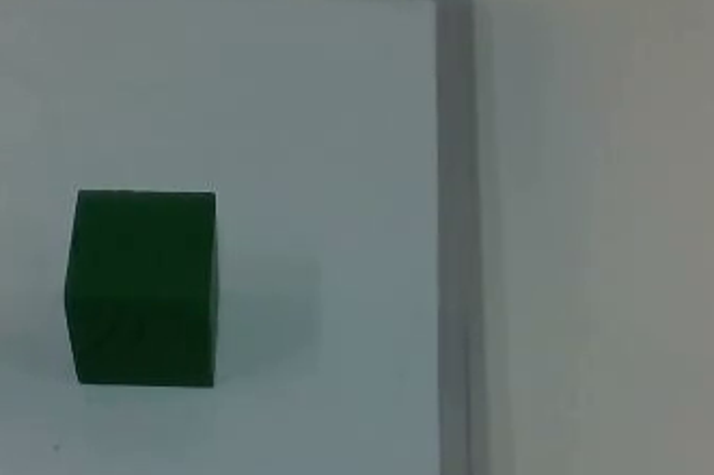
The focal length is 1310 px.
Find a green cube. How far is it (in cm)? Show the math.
Pixel: (145, 288)
Edge pixels: (141, 191), (141, 385)
Apparent size = 385 - 191 = 194 px
Physical size ≈ 6.9 cm
Distance = focal length * physical size / apparent size = 1310 * 6.9 / 194 = 46.6 cm
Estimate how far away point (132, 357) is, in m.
0.46
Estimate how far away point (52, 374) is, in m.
0.47
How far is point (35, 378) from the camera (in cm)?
47.2
